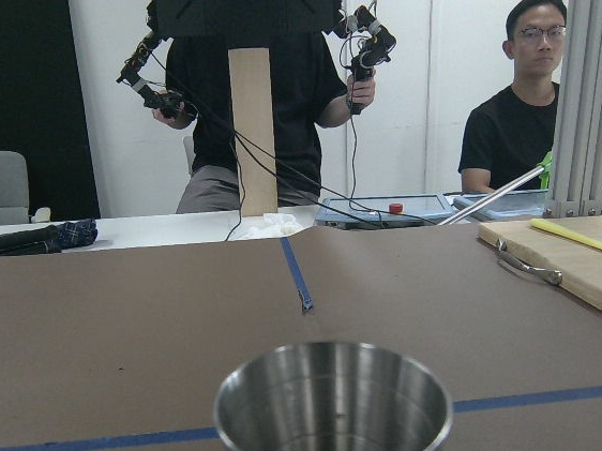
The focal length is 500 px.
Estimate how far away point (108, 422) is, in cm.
29.4
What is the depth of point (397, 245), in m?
0.60
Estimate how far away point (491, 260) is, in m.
0.54
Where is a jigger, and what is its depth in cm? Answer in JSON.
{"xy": [333, 427], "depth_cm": 12.5}
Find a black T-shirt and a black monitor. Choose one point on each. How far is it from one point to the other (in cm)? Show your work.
Black T-shirt: at (304, 80), depth ≈ 151.7 cm
Black monitor: at (247, 24), depth ≈ 112.8 cm
Difference in the image plane ≈ 14.2 cm
Depth difference = 151.7 - 112.8 = 38.9 cm
Straight-line distance = sqrt(difference in the image plane^2 + depth difference^2) = sqrt(14.2^2 + 38.9^2) = 41.4 cm
